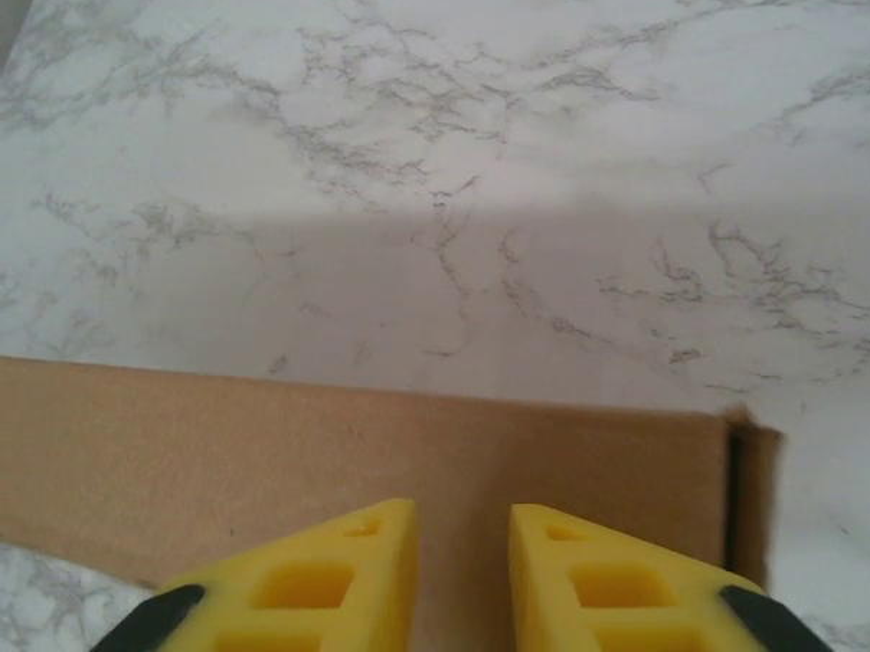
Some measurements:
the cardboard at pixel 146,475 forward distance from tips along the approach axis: 4.1 cm
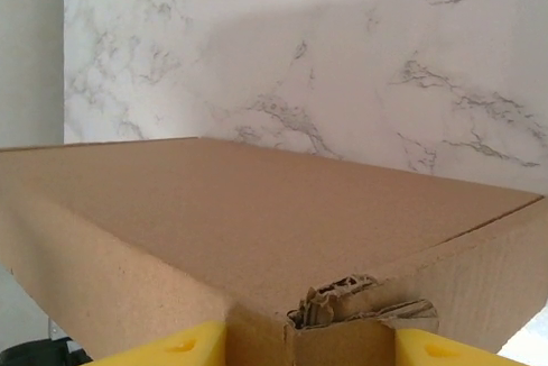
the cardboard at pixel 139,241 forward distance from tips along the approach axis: 2.9 cm
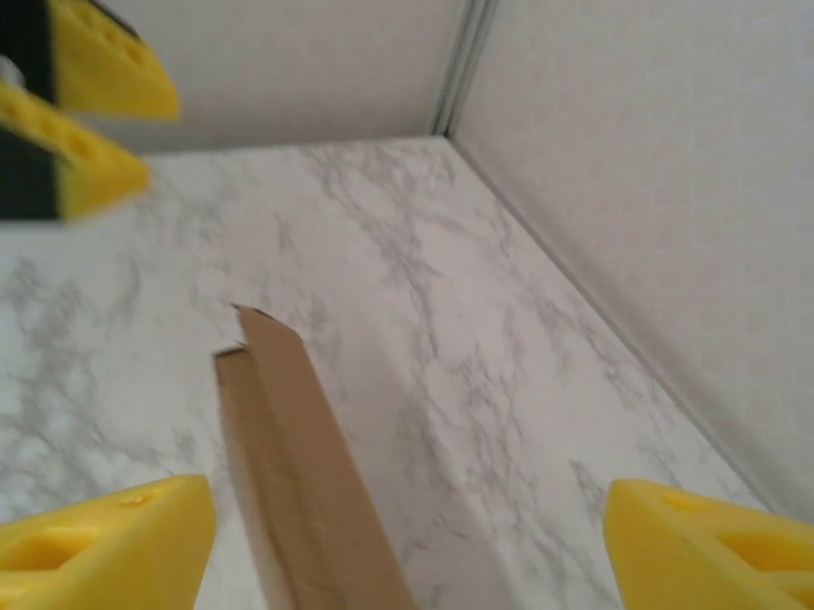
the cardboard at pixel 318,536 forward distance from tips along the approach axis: 8.6 cm
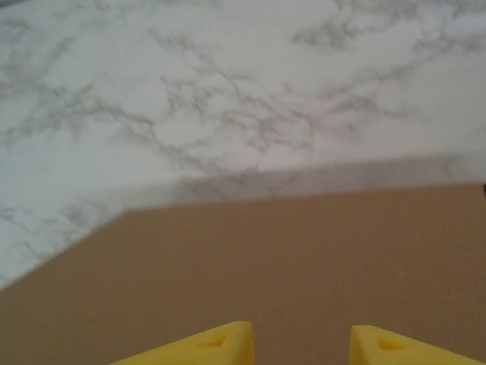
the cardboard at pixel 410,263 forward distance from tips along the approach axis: 7.8 cm
